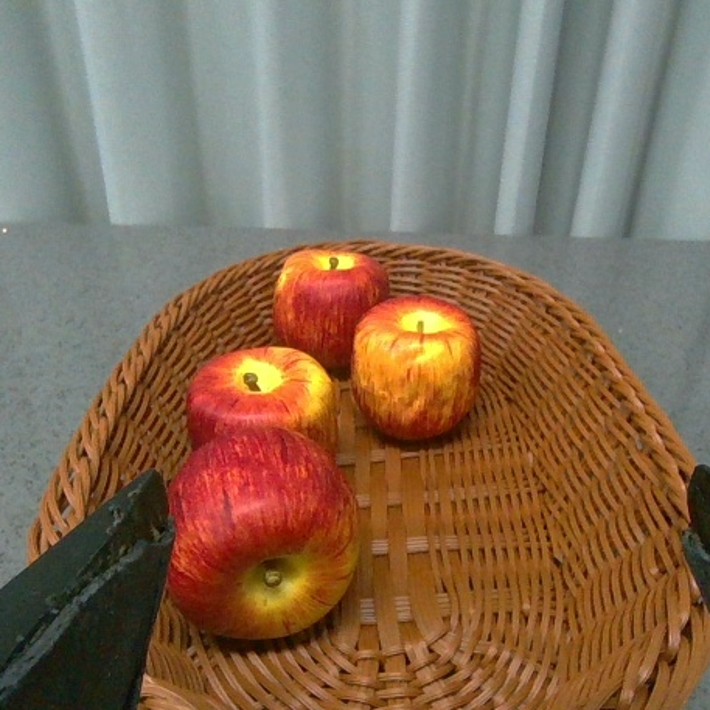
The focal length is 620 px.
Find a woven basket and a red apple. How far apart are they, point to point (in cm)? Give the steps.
Woven basket: pixel (524, 581), depth ~ 25.3 cm
Red apple: pixel (247, 387), depth ~ 26.8 cm
Offset across the image ~ 14.0 cm
Depth offset = 26.8 - 25.3 = 1.5 cm
Total distance = sqrt(offset across the image**2 + depth offset**2) = sqrt(14.0**2 + 1.5**2) = 14.1 cm
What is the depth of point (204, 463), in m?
0.204
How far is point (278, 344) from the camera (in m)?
0.396
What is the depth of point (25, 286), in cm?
52.4
